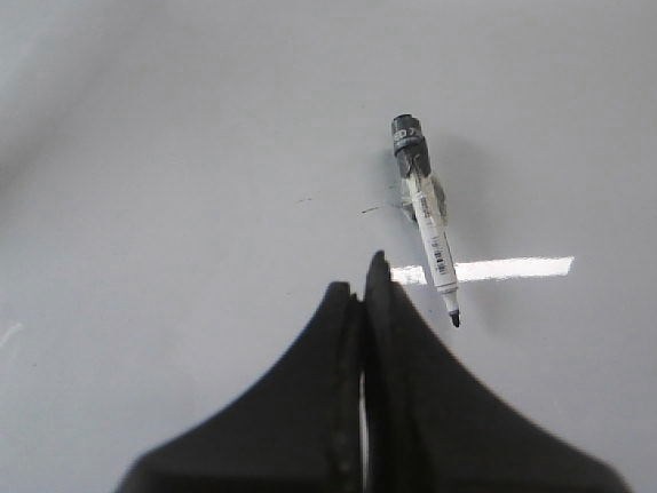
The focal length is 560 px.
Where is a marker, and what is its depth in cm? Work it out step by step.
Pixel: (410, 144)
Edge pixels: (402, 114), (459, 324)
Apparent size = sqrt((459 - 402)^2 + (324 - 114)^2) = 218 px
Physical size ≈ 13.7 cm
Distance = focal length * physical size / apparent size = 560 * 13.7 / 218 = 35.2 cm
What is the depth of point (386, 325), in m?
0.101
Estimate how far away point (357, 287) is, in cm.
36.8
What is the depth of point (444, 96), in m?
0.399
